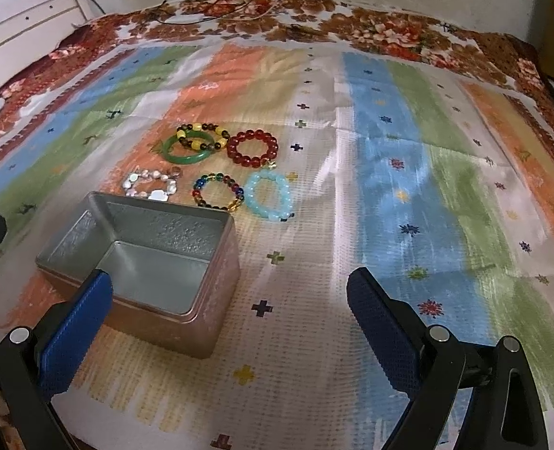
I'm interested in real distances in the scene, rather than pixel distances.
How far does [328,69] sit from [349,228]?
0.436 m

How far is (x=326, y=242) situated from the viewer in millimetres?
281

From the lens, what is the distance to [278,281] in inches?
9.96

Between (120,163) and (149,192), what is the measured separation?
3.22 inches

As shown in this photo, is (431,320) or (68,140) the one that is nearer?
(431,320)

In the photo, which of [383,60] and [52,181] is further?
[383,60]

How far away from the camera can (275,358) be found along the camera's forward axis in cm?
20.3

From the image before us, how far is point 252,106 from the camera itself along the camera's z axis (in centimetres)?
45.7

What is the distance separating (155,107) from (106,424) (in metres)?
0.480

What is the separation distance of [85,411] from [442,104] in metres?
0.718

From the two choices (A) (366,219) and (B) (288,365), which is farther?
(A) (366,219)

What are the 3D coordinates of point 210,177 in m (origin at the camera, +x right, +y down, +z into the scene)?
(-0.079, -0.057, 0.344)

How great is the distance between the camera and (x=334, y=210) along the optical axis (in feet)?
1.029

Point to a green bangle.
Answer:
[188,152]

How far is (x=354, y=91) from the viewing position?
0.498 meters

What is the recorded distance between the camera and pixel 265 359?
20.3 centimetres

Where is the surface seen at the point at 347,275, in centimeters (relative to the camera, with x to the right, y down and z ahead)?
(6.4, 4.6, 25.9)

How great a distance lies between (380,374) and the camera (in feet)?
0.623
